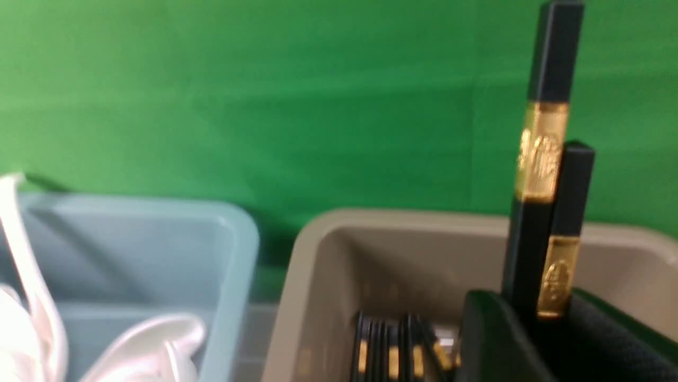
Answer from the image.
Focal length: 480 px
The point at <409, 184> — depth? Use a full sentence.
The distance between the camera and the point at <409, 184> comes out to 10.4 inches.
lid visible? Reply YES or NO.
NO
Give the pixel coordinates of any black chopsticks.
<543, 159>
